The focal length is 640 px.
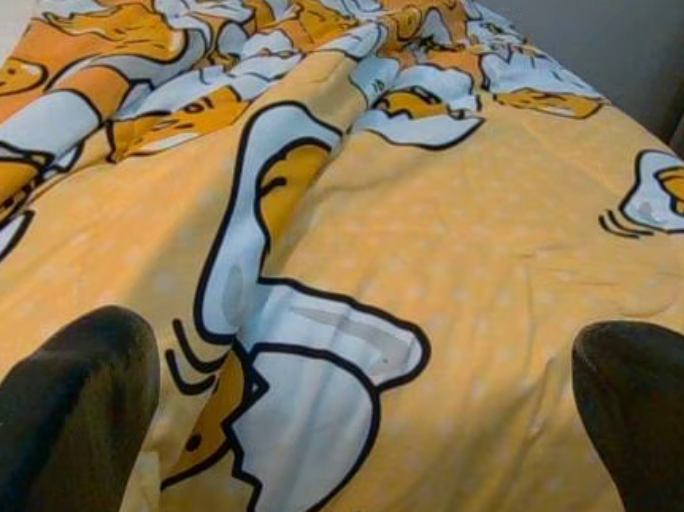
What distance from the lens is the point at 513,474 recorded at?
393 millimetres

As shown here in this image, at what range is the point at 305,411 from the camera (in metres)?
0.370

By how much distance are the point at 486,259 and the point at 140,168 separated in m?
0.245

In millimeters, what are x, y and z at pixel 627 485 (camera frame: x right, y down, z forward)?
(41, 33, 92)

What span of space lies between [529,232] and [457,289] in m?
0.094

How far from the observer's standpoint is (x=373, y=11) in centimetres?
100.6

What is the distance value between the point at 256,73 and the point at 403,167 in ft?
0.684

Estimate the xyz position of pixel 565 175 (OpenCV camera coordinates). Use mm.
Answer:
(190, -69, 559)

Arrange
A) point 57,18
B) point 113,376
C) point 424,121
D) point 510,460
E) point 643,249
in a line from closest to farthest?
point 113,376 → point 510,460 → point 643,249 → point 424,121 → point 57,18

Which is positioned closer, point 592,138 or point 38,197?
point 38,197

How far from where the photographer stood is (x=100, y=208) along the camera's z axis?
39.2 cm

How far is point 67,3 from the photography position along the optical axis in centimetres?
83.2

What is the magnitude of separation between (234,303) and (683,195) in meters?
0.423

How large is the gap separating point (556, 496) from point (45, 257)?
0.342 meters

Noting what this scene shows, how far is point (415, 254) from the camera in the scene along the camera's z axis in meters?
0.435

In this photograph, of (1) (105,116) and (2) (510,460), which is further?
(1) (105,116)

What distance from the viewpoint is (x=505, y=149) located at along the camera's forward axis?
22.91 inches

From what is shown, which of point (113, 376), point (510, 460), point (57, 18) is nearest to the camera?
point (113, 376)

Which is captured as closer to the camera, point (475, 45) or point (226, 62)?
point (226, 62)

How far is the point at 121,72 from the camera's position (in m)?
0.547

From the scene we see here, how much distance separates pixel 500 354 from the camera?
393 millimetres

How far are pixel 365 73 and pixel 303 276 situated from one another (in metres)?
0.288

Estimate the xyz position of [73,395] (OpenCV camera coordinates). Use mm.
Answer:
(-30, 16, 70)
